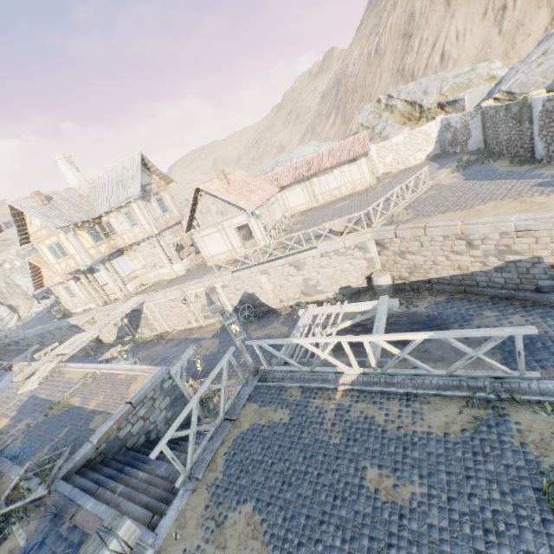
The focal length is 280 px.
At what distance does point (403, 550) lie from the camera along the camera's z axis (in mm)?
3646

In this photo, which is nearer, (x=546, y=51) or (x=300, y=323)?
(x=300, y=323)

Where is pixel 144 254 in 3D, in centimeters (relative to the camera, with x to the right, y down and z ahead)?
(-1166, -194, 2431)

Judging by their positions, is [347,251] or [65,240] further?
[65,240]

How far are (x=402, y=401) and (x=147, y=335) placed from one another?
2233cm

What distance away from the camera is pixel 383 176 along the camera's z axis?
2705 cm

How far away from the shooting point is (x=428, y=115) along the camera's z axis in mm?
26344

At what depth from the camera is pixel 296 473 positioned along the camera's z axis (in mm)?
5098

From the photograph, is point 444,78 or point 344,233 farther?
point 444,78

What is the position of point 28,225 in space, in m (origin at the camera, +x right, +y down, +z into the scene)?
(-18.82, -3.91, 21.02)

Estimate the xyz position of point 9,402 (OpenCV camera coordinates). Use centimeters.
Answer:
(-1319, 620, 1364)

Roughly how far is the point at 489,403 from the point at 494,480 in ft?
4.30

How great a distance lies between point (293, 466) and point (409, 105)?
113 feet

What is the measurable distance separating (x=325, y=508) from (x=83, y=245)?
932 inches

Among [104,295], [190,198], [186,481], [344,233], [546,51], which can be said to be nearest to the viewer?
[186,481]

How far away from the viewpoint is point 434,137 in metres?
25.1

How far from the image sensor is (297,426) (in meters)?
5.97

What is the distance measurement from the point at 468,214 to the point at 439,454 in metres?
10.9

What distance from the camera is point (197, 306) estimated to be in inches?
805

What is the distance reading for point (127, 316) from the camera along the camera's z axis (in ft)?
75.3

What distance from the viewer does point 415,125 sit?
27.0m

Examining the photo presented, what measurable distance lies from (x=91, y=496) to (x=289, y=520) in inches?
200

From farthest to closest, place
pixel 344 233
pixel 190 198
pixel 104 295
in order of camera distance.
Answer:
pixel 190 198
pixel 104 295
pixel 344 233
